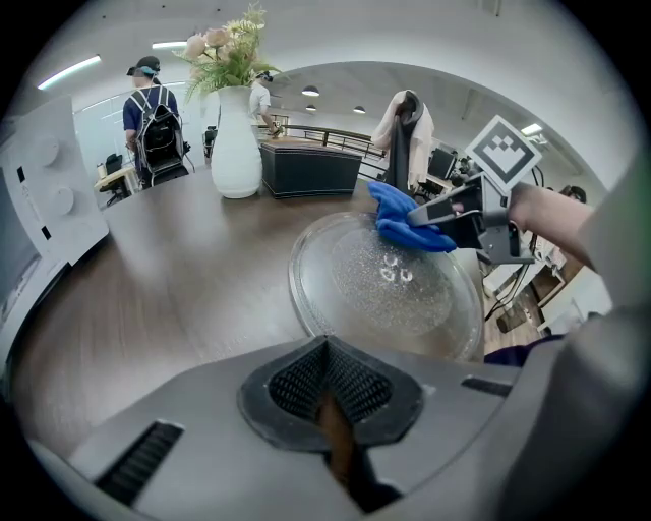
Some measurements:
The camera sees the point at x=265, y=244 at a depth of 18.9 cm.
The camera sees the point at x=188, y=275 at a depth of 13.5 cm.
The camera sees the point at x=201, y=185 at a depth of 31.1 cm.
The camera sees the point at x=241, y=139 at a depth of 21.0 cm.
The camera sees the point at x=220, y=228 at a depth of 19.9 cm.
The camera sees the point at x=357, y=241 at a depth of 21.5 cm.
